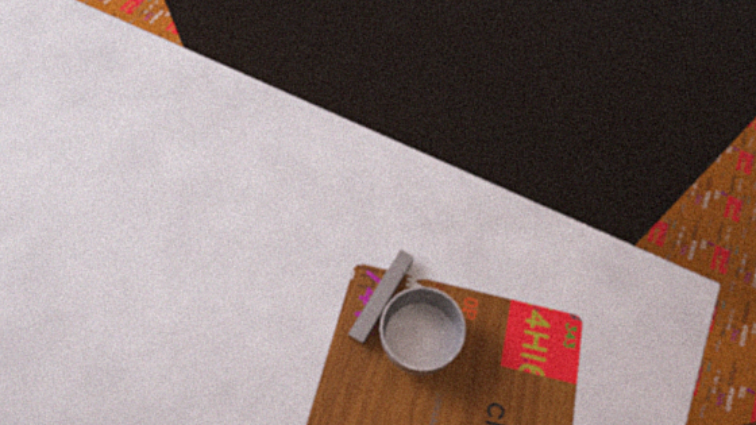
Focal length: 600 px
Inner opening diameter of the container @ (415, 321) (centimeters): 8 centimeters
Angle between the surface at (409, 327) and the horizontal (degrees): 0 degrees
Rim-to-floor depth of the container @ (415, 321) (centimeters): 4 centimeters
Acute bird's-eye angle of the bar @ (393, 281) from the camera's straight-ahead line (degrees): 29 degrees
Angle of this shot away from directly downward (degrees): 27 degrees
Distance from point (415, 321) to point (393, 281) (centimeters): 5 centimeters
